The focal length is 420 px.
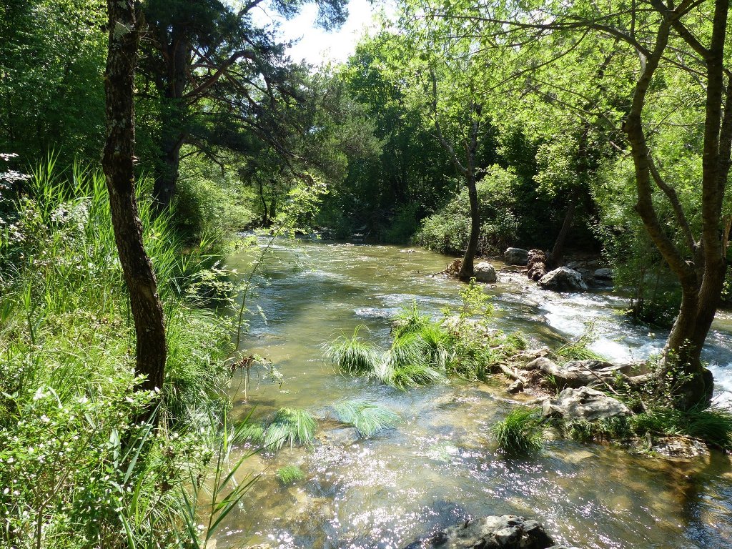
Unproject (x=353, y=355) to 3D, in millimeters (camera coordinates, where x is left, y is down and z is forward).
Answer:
(191, 1241, 6383)

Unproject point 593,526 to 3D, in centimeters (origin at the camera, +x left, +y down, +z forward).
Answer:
(-172, 190, 315)

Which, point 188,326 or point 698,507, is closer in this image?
point 698,507

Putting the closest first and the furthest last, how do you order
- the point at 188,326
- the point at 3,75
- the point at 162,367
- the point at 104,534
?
the point at 104,534
the point at 162,367
the point at 188,326
the point at 3,75

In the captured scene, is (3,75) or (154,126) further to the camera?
(154,126)

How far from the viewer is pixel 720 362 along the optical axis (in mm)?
7055

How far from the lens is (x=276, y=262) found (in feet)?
57.3

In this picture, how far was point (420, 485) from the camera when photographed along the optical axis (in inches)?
143

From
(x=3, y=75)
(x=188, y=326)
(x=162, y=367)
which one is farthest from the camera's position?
(x=3, y=75)

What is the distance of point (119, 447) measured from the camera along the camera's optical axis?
2.08 meters

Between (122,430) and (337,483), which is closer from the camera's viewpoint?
(122,430)

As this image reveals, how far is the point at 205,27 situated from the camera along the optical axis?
1080 cm

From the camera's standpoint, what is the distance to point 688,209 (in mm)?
8398

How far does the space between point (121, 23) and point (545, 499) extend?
4.44 meters

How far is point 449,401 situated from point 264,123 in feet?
37.2

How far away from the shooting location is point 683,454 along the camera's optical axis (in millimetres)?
4188

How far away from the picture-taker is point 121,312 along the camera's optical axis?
411 cm

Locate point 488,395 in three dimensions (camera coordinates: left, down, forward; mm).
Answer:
(-1643, 1623, 5590)

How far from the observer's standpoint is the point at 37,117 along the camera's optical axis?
6633 millimetres

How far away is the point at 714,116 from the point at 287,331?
6.78 m

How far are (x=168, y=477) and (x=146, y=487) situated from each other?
259mm

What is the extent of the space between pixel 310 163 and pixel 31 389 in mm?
12648

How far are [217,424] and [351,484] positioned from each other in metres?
1.47
